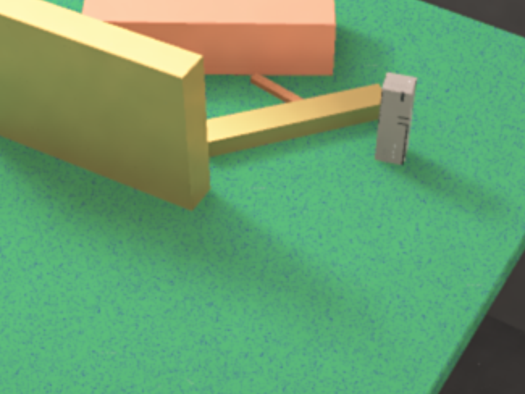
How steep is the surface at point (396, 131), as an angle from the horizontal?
around 90°
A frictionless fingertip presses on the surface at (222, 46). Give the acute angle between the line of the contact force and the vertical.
around 90°
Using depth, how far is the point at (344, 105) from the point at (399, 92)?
around 3.9 inches
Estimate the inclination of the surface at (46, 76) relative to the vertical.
around 0°
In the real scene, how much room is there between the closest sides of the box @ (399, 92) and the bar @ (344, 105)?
around 1.3 inches
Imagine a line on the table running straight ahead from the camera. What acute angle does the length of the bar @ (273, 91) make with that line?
around 48°
